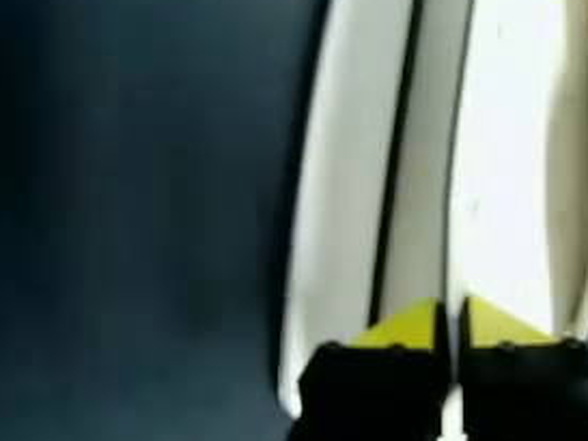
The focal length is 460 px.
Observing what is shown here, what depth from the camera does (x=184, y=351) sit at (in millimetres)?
128

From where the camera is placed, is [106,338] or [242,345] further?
[242,345]

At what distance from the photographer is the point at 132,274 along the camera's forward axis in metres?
0.119

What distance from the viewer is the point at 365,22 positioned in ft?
0.458

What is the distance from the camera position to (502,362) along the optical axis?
0.249ft

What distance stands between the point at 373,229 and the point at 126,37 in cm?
9.5

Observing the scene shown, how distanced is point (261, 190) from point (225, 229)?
0.64 inches

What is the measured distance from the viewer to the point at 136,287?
12.0cm

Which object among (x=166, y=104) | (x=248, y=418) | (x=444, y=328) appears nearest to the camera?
(x=444, y=328)

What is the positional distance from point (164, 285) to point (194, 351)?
0.071 feet

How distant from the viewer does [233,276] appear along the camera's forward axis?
135 mm

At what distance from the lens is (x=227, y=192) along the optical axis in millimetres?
132

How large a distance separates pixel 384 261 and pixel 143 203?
3.06 inches

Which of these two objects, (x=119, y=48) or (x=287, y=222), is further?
(x=287, y=222)

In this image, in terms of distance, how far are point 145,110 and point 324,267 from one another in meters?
0.070

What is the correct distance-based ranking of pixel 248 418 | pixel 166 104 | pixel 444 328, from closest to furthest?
1. pixel 444 328
2. pixel 166 104
3. pixel 248 418

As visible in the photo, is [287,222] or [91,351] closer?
[91,351]

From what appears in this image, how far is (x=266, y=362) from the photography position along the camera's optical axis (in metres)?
0.143

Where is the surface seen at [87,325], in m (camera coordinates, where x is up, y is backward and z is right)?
(-0.030, -0.112, -0.057)

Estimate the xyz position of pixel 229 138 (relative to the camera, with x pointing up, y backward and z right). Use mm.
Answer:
(22, -130, -19)

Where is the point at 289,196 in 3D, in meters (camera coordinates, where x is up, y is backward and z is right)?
(0.007, -0.143, -0.001)

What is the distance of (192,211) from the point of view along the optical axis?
0.127 meters

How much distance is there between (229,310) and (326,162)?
0.178 ft
